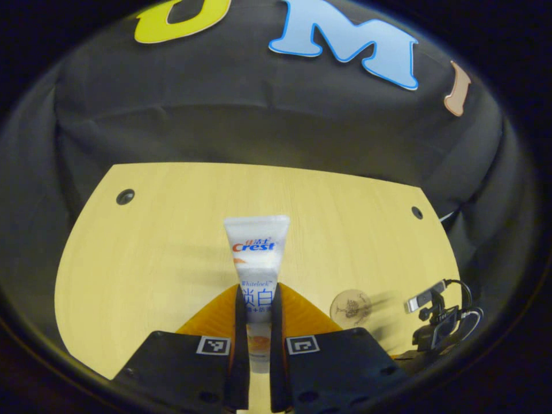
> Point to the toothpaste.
x=256, y=259
